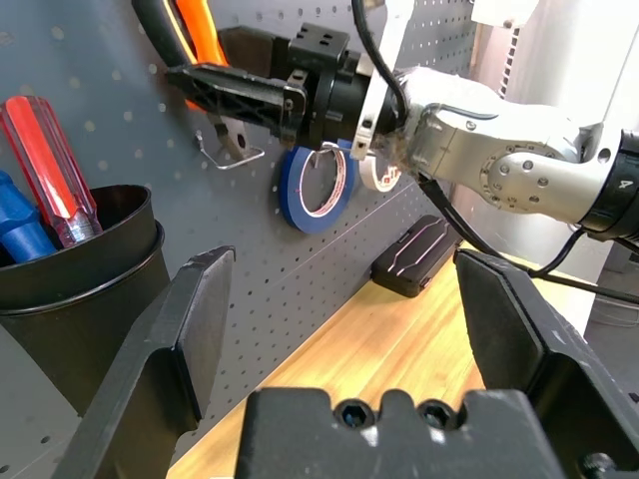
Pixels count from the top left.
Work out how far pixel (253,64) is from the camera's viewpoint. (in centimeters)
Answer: 27.2 centimeters
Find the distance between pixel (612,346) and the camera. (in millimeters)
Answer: 1234 millimeters
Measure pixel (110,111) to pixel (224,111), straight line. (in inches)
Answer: 2.7 inches
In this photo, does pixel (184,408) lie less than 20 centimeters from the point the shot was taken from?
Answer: yep
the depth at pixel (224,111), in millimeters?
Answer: 241 millimeters
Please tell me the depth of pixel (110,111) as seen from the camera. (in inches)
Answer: 9.4 inches
